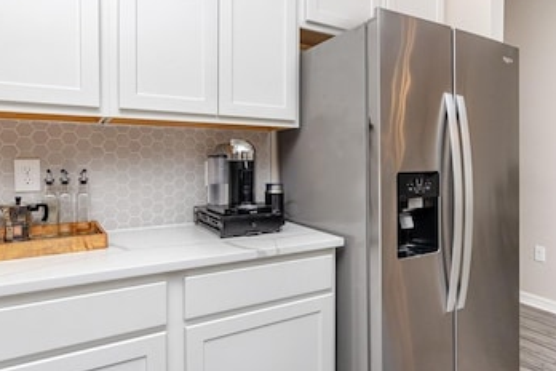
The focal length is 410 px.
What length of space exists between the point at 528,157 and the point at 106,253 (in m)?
3.31

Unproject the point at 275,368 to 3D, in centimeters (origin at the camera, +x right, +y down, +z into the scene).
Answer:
(0, 66, 153)

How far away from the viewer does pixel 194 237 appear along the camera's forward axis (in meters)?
1.71

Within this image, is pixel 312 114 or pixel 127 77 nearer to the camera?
pixel 127 77

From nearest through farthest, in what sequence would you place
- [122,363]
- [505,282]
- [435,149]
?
[122,363], [435,149], [505,282]

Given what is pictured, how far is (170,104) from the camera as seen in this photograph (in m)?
1.59

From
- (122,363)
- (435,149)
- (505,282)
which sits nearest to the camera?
(122,363)

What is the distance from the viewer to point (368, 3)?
1952 millimetres

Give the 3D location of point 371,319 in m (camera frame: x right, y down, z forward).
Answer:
(0.36, 0.49, 1.52)

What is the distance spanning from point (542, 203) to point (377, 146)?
2534 millimetres

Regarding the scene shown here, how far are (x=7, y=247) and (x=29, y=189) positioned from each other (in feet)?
1.32

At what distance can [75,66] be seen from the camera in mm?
1455

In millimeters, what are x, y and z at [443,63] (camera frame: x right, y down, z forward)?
(662, -486, 1539)

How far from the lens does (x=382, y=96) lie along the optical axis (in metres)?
1.42

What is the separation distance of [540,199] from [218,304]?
9.77ft

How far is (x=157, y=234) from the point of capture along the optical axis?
1.80 m

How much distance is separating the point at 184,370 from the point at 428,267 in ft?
3.09

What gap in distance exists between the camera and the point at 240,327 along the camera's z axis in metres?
1.45

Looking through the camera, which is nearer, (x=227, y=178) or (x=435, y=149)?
(x=435, y=149)

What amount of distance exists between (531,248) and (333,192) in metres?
2.54

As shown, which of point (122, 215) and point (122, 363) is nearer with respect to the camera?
point (122, 363)

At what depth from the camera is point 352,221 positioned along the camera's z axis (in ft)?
5.18

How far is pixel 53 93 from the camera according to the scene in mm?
1431
